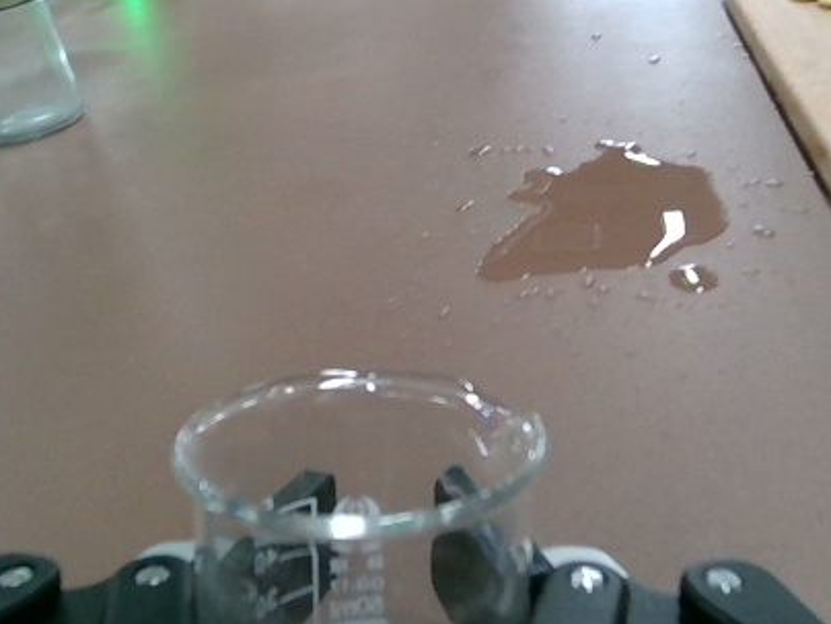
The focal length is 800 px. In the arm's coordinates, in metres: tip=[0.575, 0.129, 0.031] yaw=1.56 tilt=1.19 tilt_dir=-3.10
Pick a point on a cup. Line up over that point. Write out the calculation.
Cup: at (363, 528)
Spot straight below the gripper: (391, 507)
Gap right in the picture ≈ 0.006 m (measured parallel to the ground, though from here the point appears left of the landing spot)
Gap up in the picture ≈ -0.044 m
Picture right, in the arm's axes = (cos(yaw), sin(yaw)) = (cos(1.56), sin(1.56)) = (0.011, 1.000)
Picture up, in the arm's axes = (-sin(yaw), cos(yaw)) = (-1.000, 0.011)
Move = gap right × picture right + gap up × picture up = 0.006 × (0.011, 1.000) + (-0.044) × (-1.000, 0.011) = (0.044, 0.006) m
Goal = tip + move = (0.575, 0.129) + (0.044, 0.006) = (0.619, 0.135) m
Distance to move = √(0.044² + 0.006²) = 0.044 m
Already lined up (within 0.02 m)? 0.044 ≥ 0.02, so no
